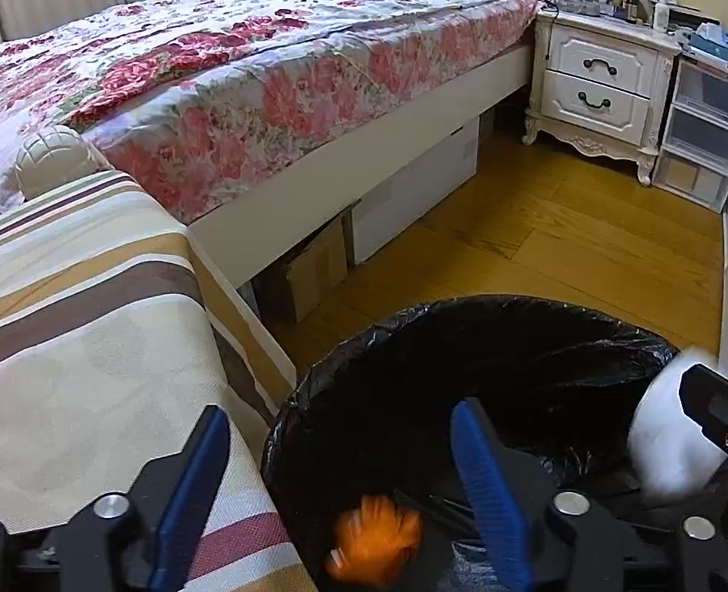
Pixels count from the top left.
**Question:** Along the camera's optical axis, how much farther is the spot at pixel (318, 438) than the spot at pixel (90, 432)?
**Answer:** 9.3 cm

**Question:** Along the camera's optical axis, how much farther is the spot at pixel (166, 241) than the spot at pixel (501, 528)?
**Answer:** 17.1 cm

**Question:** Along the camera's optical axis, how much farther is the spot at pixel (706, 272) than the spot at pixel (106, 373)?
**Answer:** 94.5 cm

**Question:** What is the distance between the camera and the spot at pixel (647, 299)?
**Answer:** 105.8 cm

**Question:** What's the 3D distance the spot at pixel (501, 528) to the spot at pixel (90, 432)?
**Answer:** 14.9 cm

